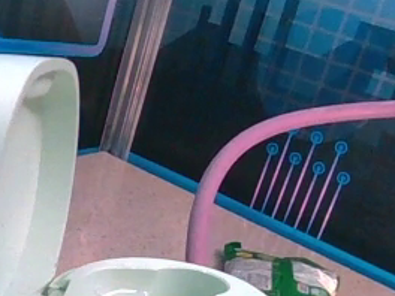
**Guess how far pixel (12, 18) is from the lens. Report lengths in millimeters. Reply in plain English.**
The depth of pixel (12, 18) is 705 mm.

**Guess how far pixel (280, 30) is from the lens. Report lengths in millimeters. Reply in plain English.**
The depth of pixel (280, 30) is 845 mm.

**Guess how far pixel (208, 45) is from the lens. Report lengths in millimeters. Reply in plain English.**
The depth of pixel (208, 45) is 897 mm.

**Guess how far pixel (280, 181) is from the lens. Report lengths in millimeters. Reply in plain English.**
The depth of pixel (280, 181) is 865 mm.

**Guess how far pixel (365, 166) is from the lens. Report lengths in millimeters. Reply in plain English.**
The depth of pixel (365, 166) is 807 mm.

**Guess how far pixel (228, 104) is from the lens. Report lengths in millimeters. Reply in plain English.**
The depth of pixel (228, 104) is 892 mm.

